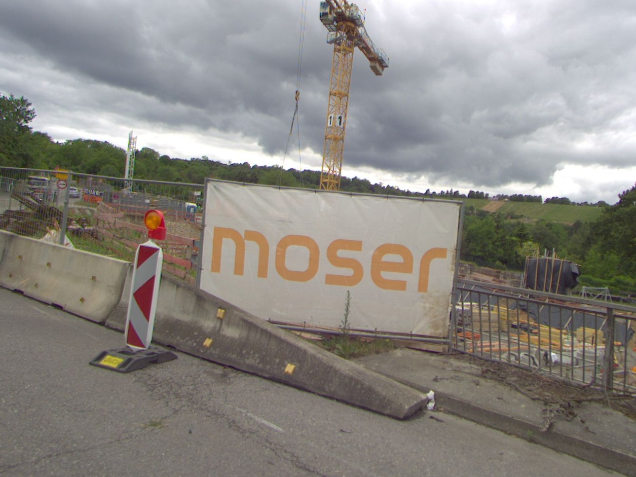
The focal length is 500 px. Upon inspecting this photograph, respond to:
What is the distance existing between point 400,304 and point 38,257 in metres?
5.84

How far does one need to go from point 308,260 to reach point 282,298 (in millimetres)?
593

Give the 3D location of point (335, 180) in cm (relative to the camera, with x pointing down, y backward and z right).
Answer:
(-654, -5900, 208)

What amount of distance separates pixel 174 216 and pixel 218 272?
47943 mm

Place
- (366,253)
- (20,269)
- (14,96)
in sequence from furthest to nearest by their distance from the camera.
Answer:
(14,96) > (20,269) > (366,253)

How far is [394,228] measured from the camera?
652 centimetres

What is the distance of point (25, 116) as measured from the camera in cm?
8171

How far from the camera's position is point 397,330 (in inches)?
260

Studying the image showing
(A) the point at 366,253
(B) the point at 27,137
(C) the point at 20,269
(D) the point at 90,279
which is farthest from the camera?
(B) the point at 27,137

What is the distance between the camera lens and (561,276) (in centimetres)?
5456

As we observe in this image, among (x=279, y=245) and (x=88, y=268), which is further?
(x=88, y=268)

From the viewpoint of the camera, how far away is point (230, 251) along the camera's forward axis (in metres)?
6.75

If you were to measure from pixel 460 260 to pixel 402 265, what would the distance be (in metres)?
0.77

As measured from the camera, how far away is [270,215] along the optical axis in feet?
21.8

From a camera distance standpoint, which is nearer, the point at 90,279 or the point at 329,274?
the point at 329,274

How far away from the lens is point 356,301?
659 centimetres

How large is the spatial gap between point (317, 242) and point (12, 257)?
562cm

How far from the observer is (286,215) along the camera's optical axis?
21.8 ft

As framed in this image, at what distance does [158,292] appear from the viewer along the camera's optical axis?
5299mm

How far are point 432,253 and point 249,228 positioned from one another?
2.43 m

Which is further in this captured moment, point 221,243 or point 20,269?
point 20,269

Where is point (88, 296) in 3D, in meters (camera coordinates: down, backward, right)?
(0.78, -7.27, -3.21)

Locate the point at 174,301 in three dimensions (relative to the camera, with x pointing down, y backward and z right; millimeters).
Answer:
(749, -6337, -1774)
